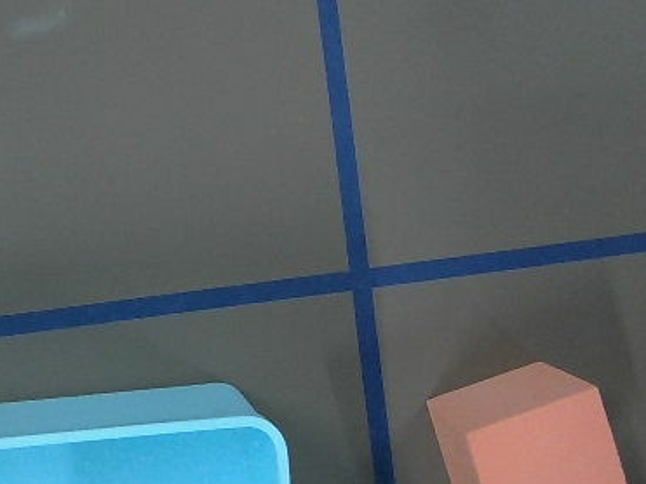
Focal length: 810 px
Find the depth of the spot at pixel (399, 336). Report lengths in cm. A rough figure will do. 42 centimetres.
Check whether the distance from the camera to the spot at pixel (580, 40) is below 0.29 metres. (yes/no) No.
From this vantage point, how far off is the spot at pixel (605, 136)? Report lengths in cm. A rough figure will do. 43 centimetres.
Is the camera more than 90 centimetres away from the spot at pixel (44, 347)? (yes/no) No.
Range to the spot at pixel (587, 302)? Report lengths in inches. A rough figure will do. 17 inches.
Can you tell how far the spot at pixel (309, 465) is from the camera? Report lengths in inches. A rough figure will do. 16 inches.
